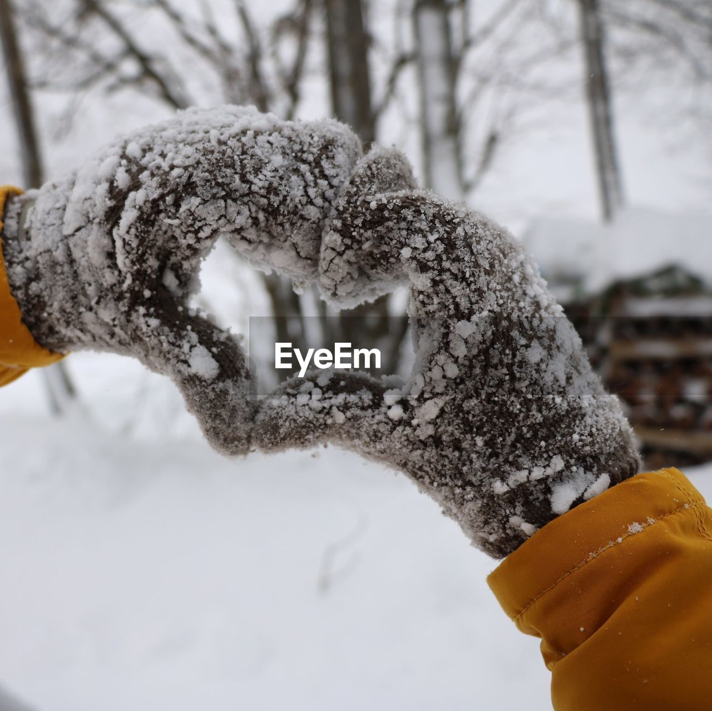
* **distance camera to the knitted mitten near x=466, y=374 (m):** 0.29
